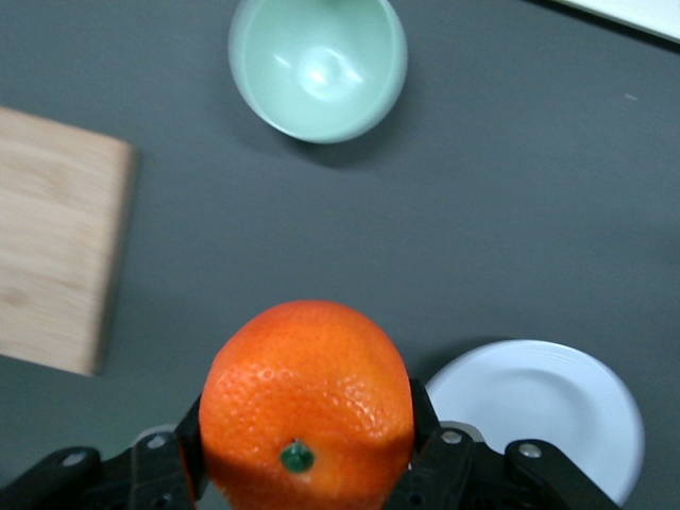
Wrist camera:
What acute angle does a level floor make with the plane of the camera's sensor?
8 degrees.

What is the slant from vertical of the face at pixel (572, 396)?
66 degrees.

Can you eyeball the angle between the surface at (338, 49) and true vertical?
79 degrees.

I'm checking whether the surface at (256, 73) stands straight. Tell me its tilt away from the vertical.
32 degrees.

